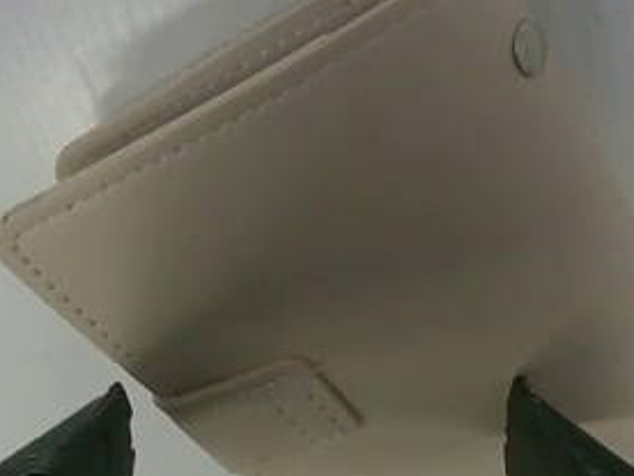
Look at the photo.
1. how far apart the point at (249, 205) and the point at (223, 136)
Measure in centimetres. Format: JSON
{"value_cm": 1.0}
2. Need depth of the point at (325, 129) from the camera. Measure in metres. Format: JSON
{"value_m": 0.114}
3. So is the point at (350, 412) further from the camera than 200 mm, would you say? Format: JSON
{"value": false}
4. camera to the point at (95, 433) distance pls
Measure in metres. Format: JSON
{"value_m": 0.127}
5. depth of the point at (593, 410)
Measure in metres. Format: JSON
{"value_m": 0.143}
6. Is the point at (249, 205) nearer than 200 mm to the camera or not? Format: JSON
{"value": true}
